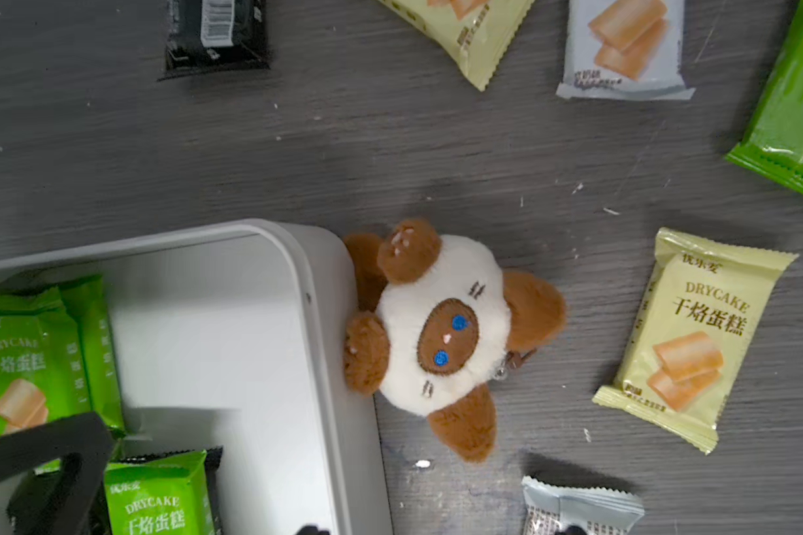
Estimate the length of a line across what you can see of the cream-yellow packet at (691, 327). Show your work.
True size ≈ 4.6 cm
Edges: (641, 306), (745, 351)
Size in the image = sqrt((745 - 641)^2 + (351 - 306)^2) = 113 px
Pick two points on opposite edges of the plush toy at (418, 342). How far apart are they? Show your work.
True size ≈ 7.1 cm
Edges: (386, 398), (478, 243)
Size in the image = sqrt((478 - 386)^2 + (398 - 243)^2) = 180 px
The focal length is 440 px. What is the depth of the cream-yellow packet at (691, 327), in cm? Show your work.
Distance from the camera = focal length * true size / size in the image = 440 * 4.6 / 113 = 17.9 cm
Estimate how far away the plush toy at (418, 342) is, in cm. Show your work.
Distance from the camera = focal length * true size / size in the image = 440 * 7.1 / 180 = 17.4 cm
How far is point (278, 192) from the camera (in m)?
0.218
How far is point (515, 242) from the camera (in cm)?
20.5
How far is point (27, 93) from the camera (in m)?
0.230
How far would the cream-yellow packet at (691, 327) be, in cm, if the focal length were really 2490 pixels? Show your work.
Distance from the camera = focal length * true size / size in the image = 2490 * 4.6 / 113 = 101.4 cm
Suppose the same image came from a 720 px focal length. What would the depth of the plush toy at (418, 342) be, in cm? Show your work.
Distance from the camera = focal length * true size / size in the image = 720 * 7.1 / 180 = 28.4 cm
